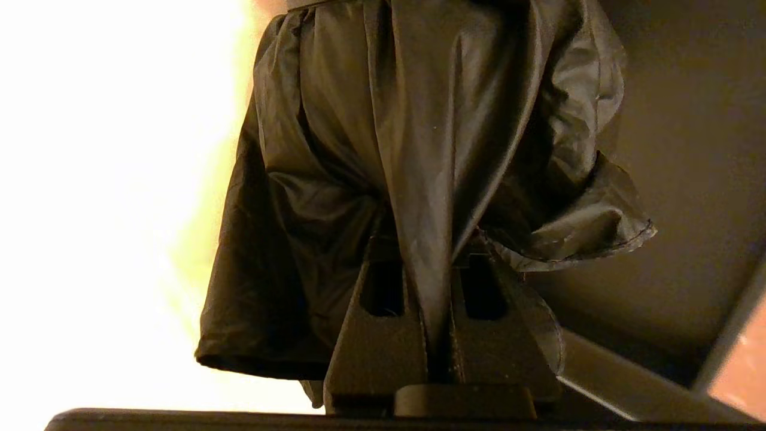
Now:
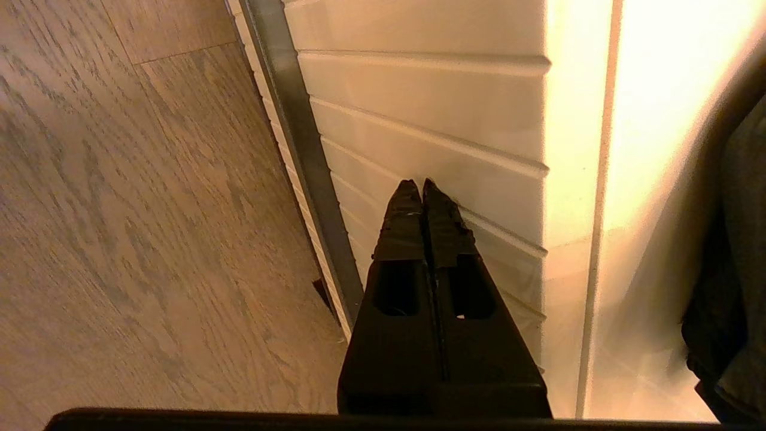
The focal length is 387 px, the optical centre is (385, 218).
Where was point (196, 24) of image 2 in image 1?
out of view
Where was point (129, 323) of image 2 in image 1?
out of view
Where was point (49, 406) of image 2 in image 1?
out of view
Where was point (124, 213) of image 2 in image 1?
out of view
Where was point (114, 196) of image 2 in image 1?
out of view
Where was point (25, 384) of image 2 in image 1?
out of view
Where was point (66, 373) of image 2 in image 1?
out of view
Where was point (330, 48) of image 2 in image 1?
out of view
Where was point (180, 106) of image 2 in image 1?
out of view
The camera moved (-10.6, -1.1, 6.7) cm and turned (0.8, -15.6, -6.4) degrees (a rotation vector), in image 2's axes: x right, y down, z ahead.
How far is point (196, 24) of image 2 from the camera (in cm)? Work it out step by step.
In image 1: out of view, so can't triangulate
Estimated depth: about 39.8 cm
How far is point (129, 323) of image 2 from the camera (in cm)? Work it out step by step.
In image 1: out of view, so can't triangulate
Estimated depth: about 47.2 cm
